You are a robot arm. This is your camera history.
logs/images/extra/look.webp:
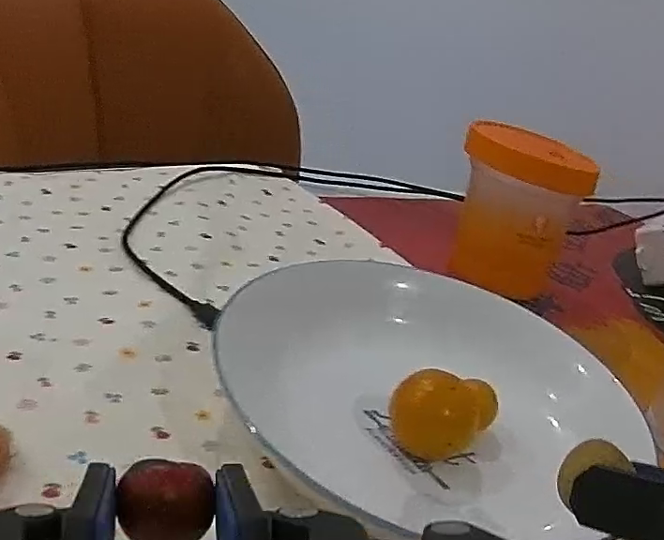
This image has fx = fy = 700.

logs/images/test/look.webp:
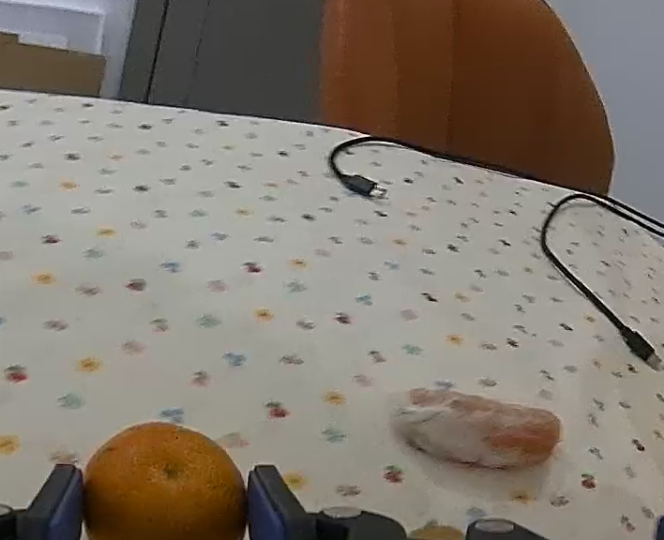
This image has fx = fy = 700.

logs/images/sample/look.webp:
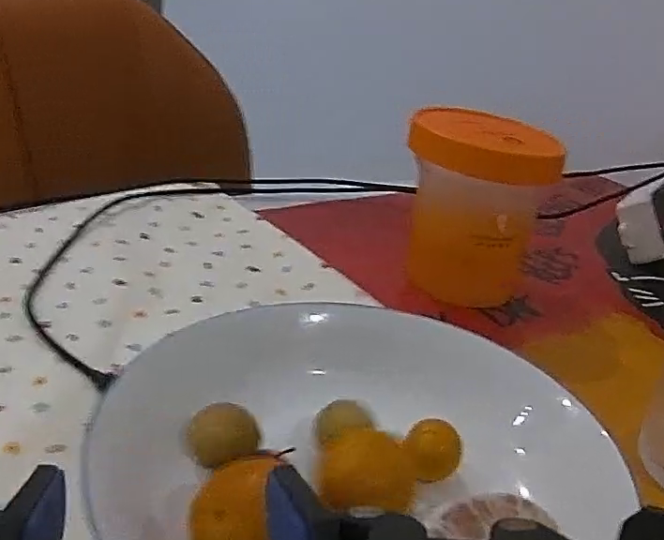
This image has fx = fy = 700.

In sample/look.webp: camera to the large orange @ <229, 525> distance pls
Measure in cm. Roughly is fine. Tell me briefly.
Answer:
Somewhere near 21 centimeters.
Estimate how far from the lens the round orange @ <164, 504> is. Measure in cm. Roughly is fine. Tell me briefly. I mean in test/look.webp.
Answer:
13 centimeters or so.
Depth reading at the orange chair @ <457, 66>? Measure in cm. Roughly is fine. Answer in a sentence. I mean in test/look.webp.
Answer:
The depth is 73 centimeters.
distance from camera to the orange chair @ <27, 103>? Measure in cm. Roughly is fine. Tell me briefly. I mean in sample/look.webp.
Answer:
63 centimeters or so.
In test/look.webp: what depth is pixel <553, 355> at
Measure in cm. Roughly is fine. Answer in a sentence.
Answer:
The depth is 34 centimeters.
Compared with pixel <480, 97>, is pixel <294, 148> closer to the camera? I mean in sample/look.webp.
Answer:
No
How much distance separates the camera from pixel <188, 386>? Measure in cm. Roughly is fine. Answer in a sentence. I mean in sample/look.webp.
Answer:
It's 28 centimeters away.
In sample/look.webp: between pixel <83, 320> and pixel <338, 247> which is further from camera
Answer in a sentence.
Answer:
The farther one is pixel <338, 247>.
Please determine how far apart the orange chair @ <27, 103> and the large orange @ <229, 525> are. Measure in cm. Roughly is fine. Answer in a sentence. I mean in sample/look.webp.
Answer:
It's about 55 centimeters.
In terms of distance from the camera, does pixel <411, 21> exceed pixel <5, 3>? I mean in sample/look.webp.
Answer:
Yes
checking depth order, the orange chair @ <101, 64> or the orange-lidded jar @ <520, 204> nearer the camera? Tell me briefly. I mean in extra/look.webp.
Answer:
Looks like the orange-lidded jar.
